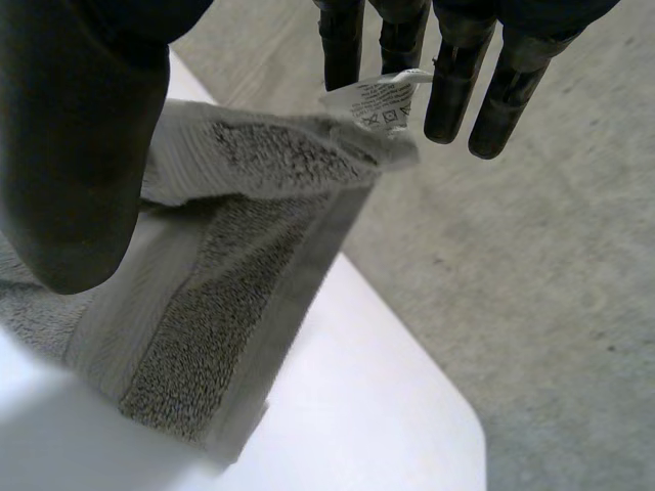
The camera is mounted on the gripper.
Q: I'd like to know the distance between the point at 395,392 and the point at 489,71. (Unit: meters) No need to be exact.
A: approximately 0.42 meters
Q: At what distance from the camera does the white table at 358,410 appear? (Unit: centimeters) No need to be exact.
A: approximately 41 centimeters
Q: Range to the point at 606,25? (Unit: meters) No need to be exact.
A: approximately 0.47 meters
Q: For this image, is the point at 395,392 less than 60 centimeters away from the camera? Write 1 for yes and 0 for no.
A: 1
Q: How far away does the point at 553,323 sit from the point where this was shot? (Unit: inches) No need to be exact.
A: approximately 22 inches
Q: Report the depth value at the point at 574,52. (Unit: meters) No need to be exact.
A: approximately 0.48 meters
